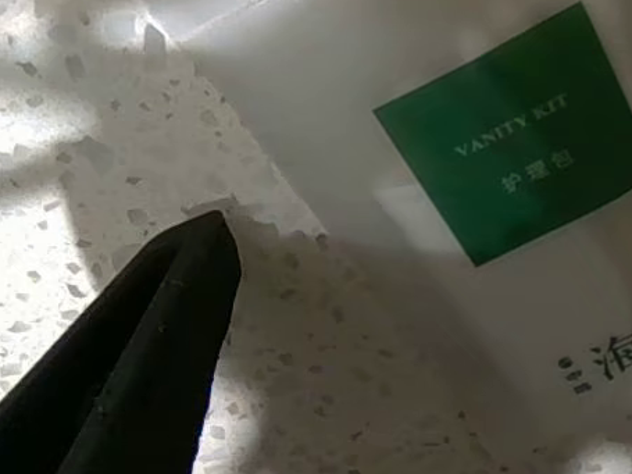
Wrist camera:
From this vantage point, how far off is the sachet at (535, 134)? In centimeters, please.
~11.9 centimeters

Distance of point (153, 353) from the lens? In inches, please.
~4.5 inches

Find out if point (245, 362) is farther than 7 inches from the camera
No

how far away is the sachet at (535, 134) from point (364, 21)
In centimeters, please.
~2.7 centimeters

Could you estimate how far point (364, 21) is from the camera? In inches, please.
~4.5 inches

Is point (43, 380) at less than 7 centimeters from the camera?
No

